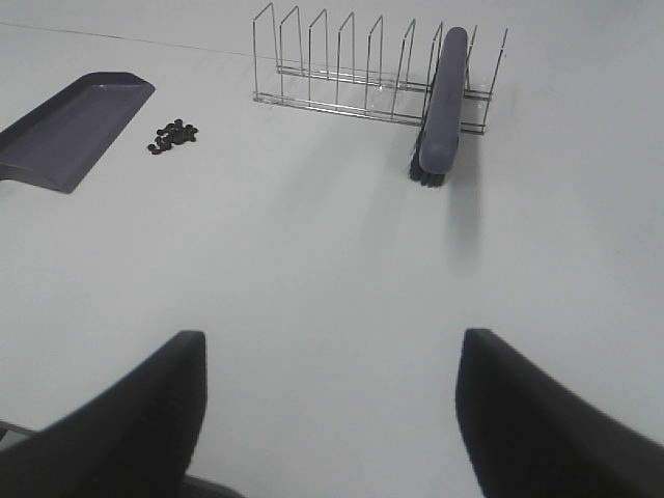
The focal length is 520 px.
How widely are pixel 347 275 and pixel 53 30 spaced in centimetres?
65.3

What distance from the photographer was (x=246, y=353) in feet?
1.354

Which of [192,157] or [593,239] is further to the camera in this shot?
[192,157]

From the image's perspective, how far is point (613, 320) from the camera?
0.440m

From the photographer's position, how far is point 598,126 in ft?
2.110

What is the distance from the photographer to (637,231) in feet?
1.691

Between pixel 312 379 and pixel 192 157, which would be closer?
pixel 312 379

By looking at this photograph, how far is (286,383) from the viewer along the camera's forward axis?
1.299 feet

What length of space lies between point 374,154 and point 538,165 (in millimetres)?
185

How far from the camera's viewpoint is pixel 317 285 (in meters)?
0.461

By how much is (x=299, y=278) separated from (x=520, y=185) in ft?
0.880

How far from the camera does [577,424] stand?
0.079 m

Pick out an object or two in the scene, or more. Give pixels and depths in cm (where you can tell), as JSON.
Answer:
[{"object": "wire rack", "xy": [364, 72]}, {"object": "brush", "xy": [442, 104], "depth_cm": 47.2}, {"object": "beans", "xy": [175, 135], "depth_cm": 61.3}]

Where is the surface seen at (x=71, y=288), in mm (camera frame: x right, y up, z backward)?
(-226, -50, -454)

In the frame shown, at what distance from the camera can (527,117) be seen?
0.655 m

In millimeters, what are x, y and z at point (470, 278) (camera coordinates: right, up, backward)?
(125, -43, -470)

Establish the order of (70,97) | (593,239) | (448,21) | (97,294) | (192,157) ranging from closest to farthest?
1. (97,294)
2. (593,239)
3. (192,157)
4. (70,97)
5. (448,21)

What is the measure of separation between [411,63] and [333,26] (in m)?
0.159
